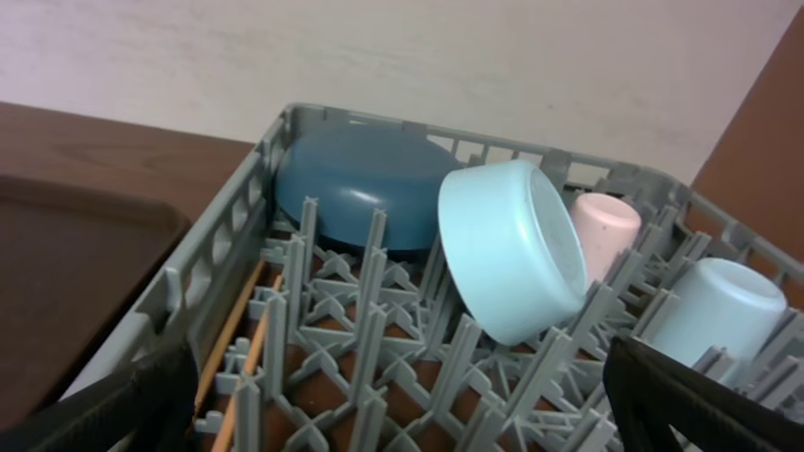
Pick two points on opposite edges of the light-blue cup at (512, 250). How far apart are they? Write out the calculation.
Physical size ≈ 10.0 cm
Opposite edges: (479, 168), (544, 330)
Size in the image = √((544 − 479)² + (330 − 168)²) = 175 px
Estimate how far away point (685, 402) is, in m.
0.066
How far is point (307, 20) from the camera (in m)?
0.512
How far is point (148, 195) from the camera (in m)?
0.424
